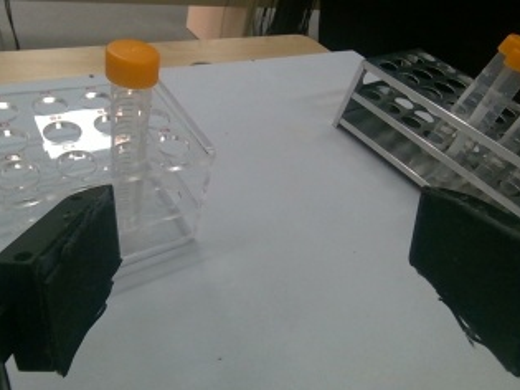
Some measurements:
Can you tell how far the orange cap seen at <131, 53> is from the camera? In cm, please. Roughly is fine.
about 14 cm
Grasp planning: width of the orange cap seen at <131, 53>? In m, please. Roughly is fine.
about 0.02 m
